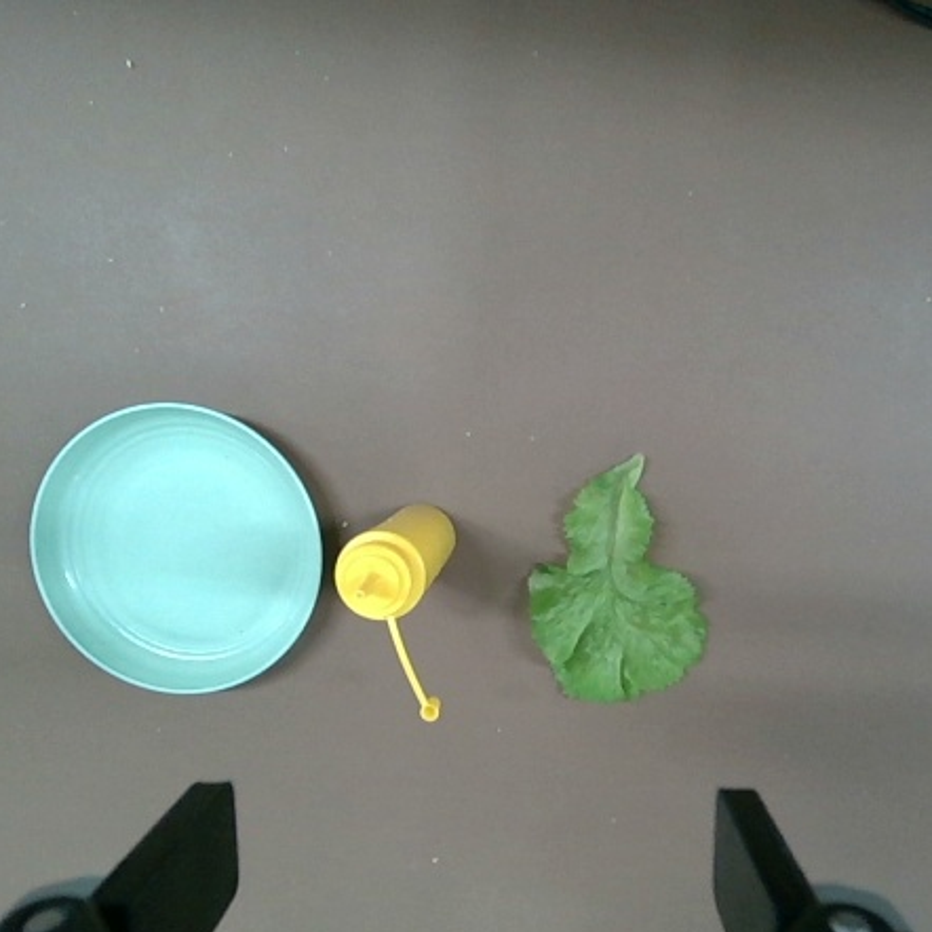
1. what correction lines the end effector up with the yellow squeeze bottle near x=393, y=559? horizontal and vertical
Left: 59 mm, up: 5 mm
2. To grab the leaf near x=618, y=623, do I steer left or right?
Right
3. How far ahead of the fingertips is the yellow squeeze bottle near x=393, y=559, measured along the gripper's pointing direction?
254 mm
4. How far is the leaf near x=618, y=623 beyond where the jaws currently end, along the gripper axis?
390 mm
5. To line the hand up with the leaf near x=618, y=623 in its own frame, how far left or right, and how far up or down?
Right: 71 mm, down: 63 mm
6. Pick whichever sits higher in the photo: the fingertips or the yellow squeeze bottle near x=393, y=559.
The yellow squeeze bottle near x=393, y=559
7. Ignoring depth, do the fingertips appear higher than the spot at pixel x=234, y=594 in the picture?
No
